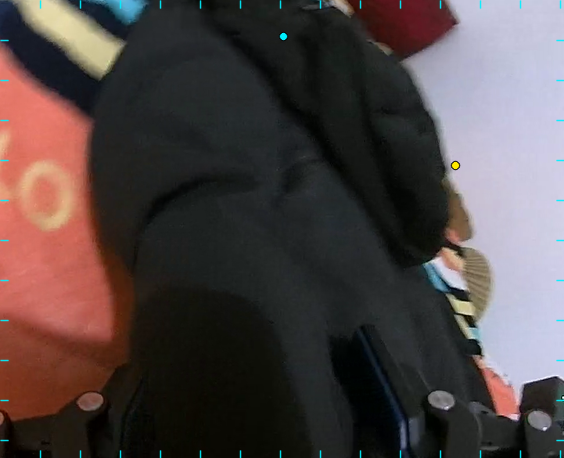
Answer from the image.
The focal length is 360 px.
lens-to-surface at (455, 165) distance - 49.8 inches
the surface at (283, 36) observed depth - 10.6 inches
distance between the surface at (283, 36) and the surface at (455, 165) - 47.6 inches
